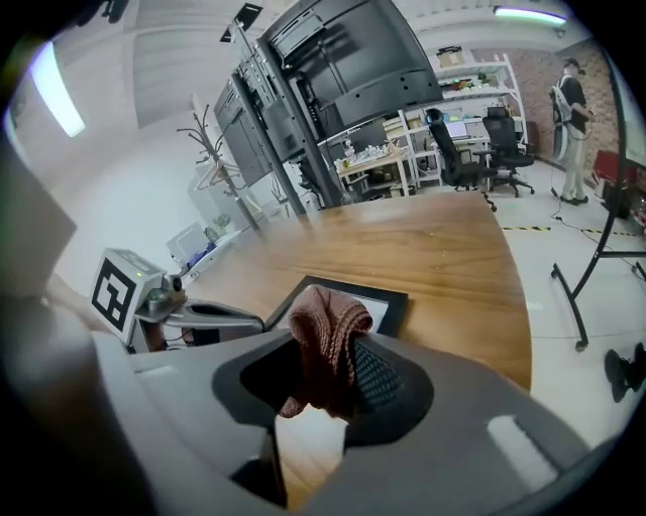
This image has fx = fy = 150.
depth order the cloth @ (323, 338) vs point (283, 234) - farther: point (283, 234)
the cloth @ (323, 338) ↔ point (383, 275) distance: 0.14 m
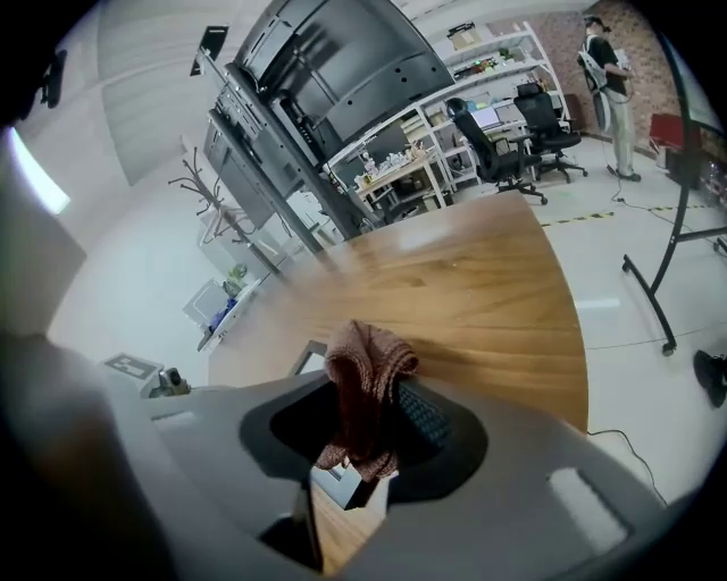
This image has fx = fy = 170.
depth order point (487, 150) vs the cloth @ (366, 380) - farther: point (487, 150)
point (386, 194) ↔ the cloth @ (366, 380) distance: 1.53 m
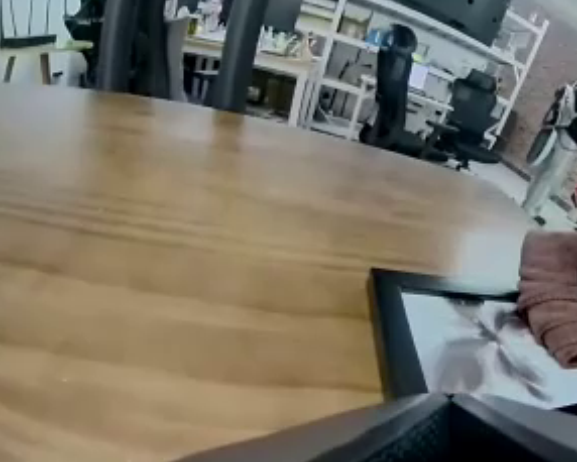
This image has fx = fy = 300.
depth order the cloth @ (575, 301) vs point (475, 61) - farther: point (475, 61)
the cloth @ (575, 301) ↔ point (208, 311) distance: 0.20 m
